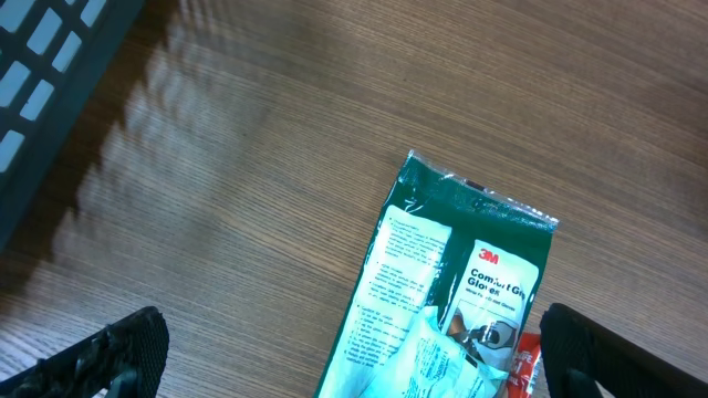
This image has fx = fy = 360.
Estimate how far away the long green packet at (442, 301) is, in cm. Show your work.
Physical size ≈ 12.7 cm
Opposite edges: (360, 272), (521, 330)
Apparent size = √((521 - 360)² + (330 - 272)²) = 171 px
Distance = focal length × physical size / apparent size = 360 × 12.7 / 171 = 26.7 cm
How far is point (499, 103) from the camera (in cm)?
30.9
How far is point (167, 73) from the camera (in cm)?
28.8
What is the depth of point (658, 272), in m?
0.296
